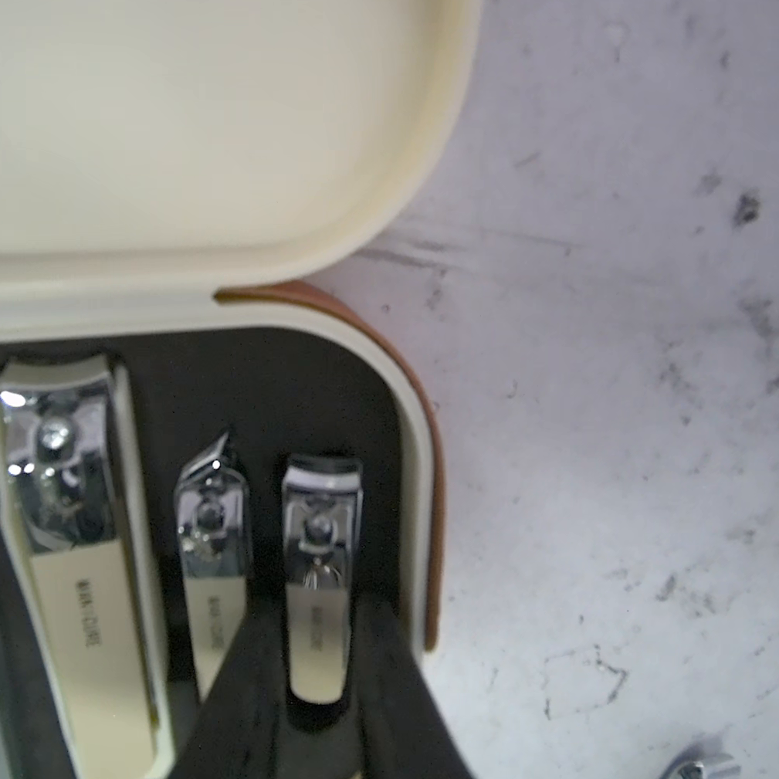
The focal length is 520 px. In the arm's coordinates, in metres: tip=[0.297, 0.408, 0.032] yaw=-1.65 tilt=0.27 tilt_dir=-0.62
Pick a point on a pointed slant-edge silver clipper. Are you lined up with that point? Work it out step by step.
Pointed slant-edge silver clipper: at (211, 529)
Where the gripper would land: (316, 629)
Error right in the picture ≈ -0.018 m
Error up in the picture ≈ 0.024 m
Picture right, in the arm's axes = (cos(yaw), sin(yaw)) = (cos(-1.65), sin(-1.65)) = (-0.079, -0.997)
Picture up, in the arm's axes = (-sin(yaw), cos(yaw)) = (0.997, -0.079)
Move = error right × picture right + error up × picture up = -0.018 × (-0.079, -0.997) + 0.024 × (0.997, -0.079) = (0.025, 0.016) m
Target = tip + move = (0.297, 0.408) + (0.025, 0.016) = (0.322, 0.424) m
Distance to move = √(0.025² + 0.016²) = 0.030 m
Lined up (within 0.02 m)? 0.030 ≥ 0.02, so no
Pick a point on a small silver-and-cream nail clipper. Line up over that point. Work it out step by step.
Small silver-and-cream nail clipper: at (313, 561)
Where the gripper would land: (316, 629)
Error right in the picture ≈ -0.001 m
Error up in the picture ≈ 0.017 m
Picture right, in the arm's axes = (cos(yaw), sin(yaw)) = (cos(-1.65), sin(-1.65)) = (-0.079, -0.997)
Picture up, in the arm's axes = (-sin(yaw), cos(yaw)) = (0.997, -0.079)
Move = error right × picture right + error up × picture up = -0.001 × (-0.079, -0.997) + 0.017 × (0.997, -0.079) = (0.017, 0.000) m
Target = tip + move = (0.297, 0.408) + (0.017, 0.000) = (0.314, 0.408) m
Distance to move = √(0.017² + 0.000²) = 0.017 m
Lined up before moving (within 0.02 m)? 0.017 < 0.02, so yes
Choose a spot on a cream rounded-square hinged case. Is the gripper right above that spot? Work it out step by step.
Cream rounded-square hinged case: at (31, 78)
Where the gripper would land: (316, 629)
Error right in the picture ≈ -0.037 m
Error up in the picture ≈ 0.084 m
Picture right, in the arm's axes = (cos(yaw), sin(yaw)) = (cos(-1.65), sin(-1.65)) = (-0.079, -0.997)
Picture up, in the arm's axes = (-sin(yaw), cos(yaw)) = (0.997, -0.079)
Move = error right × picture right + error up × picture up = -0.037 × (-0.079, -0.997) + 0.084 × (0.997, -0.079) = (0.087, 0.030) m
Target = tip + move = (0.297, 0.408) + (0.087, 0.030) = (0.384, 0.438) m
Distance to move = √(0.087² + 0.030²) = 0.092 m
Lined up (within 0.02 m)? 0.092 ≥ 0.02, so no
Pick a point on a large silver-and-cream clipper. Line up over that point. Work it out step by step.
Large silver-and-cream clipper: at (71, 521)
Where the gripper would land: (316, 629)
Error right in the picture ≈ -0.037 m
Error up in the picture ≈ 0.028 m
Picture right, in the arm's axes = (cos(yaw), sin(yaw)) = (cos(-1.65), sin(-1.65)) = (-0.079, -0.997)
Picture up, in the arm's axes = (-sin(yaw), cos(yaw)) = (0.997, -0.079)
Move = error right × picture right + error up × picture up = -0.037 × (-0.079, -0.997) + 0.028 × (0.997, -0.079) = (0.031, 0.035) m
Target = tip + move = (0.297, 0.408) + (0.031, 0.035) = (0.328, 0.443) m
Distance to move = √(0.031² + 0.035²) = 0.047 m
Lined up before moving (within 0.02 m)? 0.047 ≥ 0.02, so no
